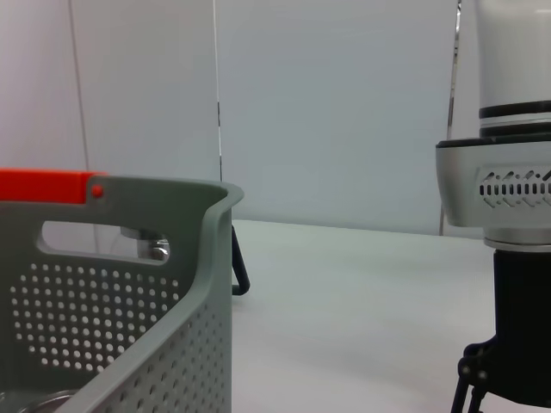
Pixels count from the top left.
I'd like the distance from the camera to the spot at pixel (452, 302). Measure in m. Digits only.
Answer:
0.60
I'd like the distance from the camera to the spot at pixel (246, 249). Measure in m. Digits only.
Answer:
0.79
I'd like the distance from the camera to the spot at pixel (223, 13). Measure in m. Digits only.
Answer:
0.88
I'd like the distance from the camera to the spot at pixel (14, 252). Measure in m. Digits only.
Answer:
0.40
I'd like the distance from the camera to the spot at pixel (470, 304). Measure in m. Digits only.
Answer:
0.60
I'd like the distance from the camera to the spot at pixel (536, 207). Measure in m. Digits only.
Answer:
0.26
